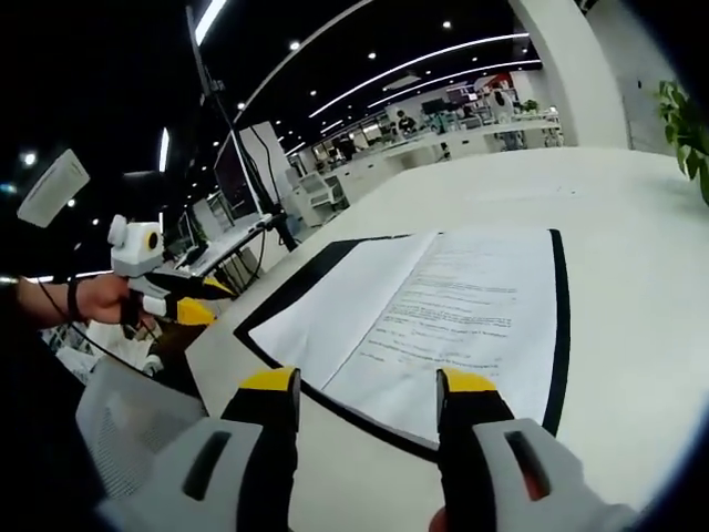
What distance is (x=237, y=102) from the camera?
9.073 feet

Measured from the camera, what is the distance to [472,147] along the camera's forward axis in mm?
1853

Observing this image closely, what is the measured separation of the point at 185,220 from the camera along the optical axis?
3.738ft

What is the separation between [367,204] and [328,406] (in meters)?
0.687

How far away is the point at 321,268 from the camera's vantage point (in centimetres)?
46.6

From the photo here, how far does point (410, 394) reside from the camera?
162 mm

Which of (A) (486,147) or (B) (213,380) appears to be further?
(A) (486,147)

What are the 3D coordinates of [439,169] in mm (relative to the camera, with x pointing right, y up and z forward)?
(312, 425, 867)

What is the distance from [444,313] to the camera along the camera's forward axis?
22.3 centimetres

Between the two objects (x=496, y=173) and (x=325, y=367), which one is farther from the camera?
(x=496, y=173)

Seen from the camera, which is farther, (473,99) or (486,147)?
(473,99)

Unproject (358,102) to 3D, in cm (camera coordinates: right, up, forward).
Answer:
(-12.9, 416.7, 467.9)

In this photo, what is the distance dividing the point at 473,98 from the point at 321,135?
11.960 feet

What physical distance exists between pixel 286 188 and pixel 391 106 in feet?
11.254

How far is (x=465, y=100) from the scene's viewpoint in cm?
348.4

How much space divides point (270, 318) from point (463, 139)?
2.317 m

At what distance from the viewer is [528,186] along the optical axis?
0.404 m

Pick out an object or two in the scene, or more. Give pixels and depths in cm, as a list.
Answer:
- printed page [476,293]: 22.6 cm
- folder [559,321]: 15.0 cm
